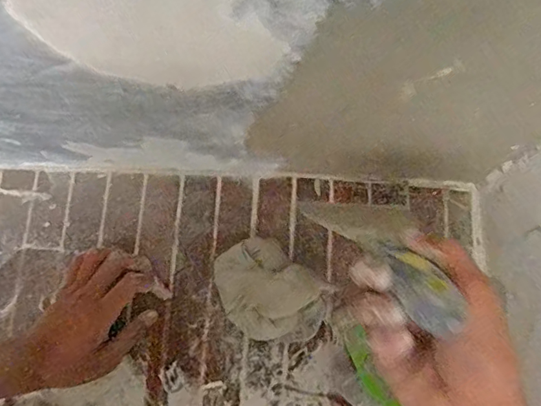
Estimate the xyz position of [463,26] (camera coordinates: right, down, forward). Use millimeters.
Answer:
(96, -88, 231)

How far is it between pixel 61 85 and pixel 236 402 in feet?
1.06

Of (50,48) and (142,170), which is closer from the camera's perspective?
(50,48)

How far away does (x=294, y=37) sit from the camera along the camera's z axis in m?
0.24

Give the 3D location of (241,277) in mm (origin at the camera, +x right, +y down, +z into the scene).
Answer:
(-27, 70, 437)

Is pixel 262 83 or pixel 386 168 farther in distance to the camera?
pixel 386 168

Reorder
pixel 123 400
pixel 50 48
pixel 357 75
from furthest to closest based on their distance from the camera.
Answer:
pixel 123 400 > pixel 357 75 > pixel 50 48

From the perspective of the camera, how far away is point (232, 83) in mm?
296

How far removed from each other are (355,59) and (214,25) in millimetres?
84

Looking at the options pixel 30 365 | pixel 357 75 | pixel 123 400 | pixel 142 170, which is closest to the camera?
pixel 357 75

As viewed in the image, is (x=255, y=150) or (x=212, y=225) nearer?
(x=255, y=150)

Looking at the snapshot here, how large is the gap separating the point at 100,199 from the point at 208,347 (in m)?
0.19

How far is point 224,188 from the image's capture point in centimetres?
49.9

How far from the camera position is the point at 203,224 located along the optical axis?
0.49 metres

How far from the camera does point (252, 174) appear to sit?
0.50 meters

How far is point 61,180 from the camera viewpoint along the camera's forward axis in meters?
0.51

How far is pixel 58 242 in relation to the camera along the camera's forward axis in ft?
1.60

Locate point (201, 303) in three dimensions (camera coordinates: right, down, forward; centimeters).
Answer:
(-7.0, 10.2, 46.9)

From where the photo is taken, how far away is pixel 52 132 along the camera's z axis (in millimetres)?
391

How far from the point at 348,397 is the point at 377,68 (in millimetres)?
320

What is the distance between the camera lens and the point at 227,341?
1.510 ft

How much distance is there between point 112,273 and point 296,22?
31.1 cm

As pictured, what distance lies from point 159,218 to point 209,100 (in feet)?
0.68
